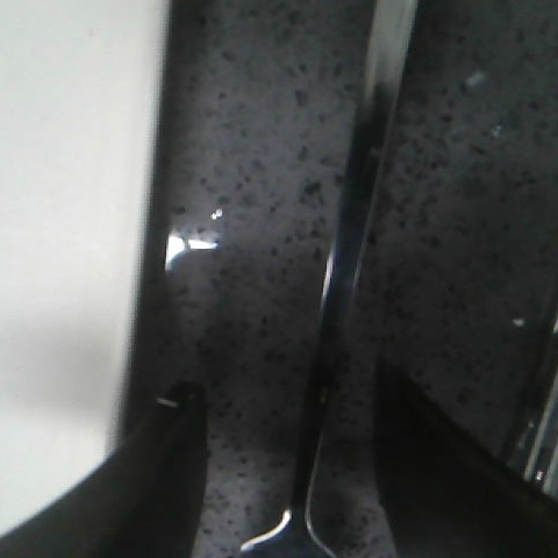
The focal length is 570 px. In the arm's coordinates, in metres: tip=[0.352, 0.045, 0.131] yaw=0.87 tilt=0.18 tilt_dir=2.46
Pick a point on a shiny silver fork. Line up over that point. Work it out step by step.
Shiny silver fork: at (292, 539)
Going straight down, the gripper lands at: (296, 385)
Error right in the image ≈ -0.002 m
Error up in the image ≈ -0.041 m
Image right, in the arm's axes = (cos(yaw), sin(yaw)) = (cos(0.87), sin(0.87)) = (0.645, 0.764)
Image up, in the arm's axes = (-sin(yaw), cos(yaw)) = (-0.764, 0.645)
Move = error right × image right + error up × image up = -0.002 × (0.645, 0.764) + (-0.041) × (-0.764, 0.645) = (0.030, -0.028) m
Target = tip + move = (0.352, 0.045) + (0.030, -0.028) = (0.382, 0.017) m
Length of the move = √(0.030² + (-0.028)²) = 0.041 m
Already lined up (within 0.02 m)? 0.041 ≥ 0.02, so no
